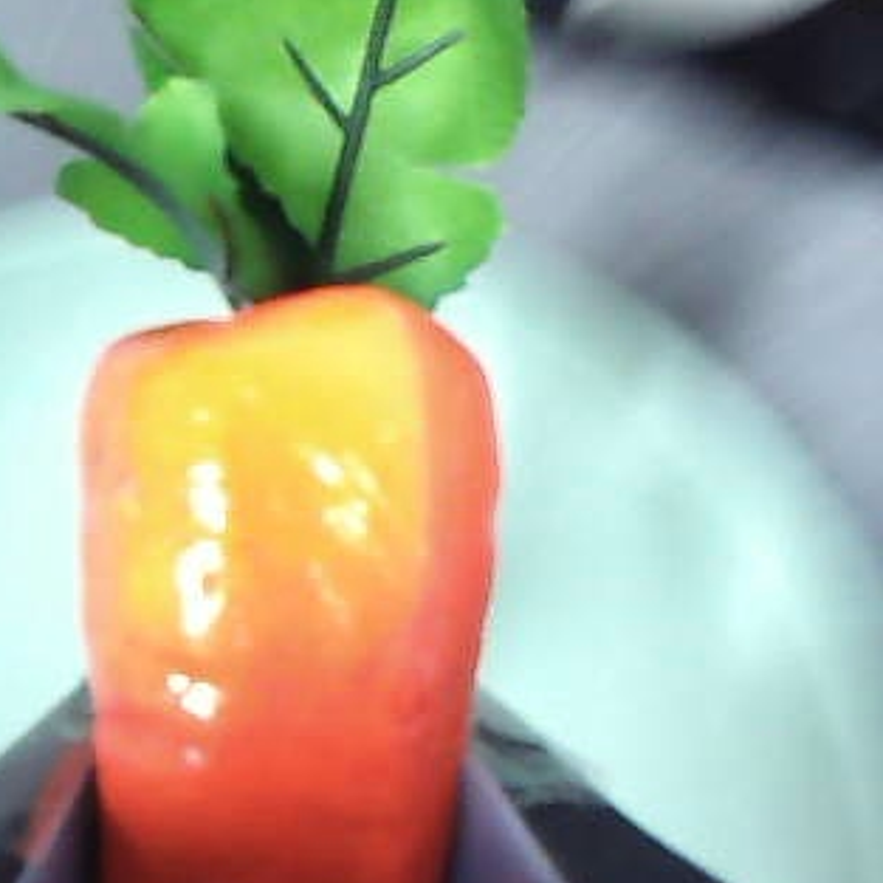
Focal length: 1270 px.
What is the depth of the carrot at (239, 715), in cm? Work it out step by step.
Actual size ≈ 3.0 cm
Opposite edges: (97, 715), (469, 715)
Size in pixels = 469 - 97 = 372 px
Distance from the camera = focal length * actual size / size in pixels = 1270 * 3.0 / 372 = 10.2 cm
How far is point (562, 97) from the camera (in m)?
0.25
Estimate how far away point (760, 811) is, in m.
0.19
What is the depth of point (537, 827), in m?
0.10
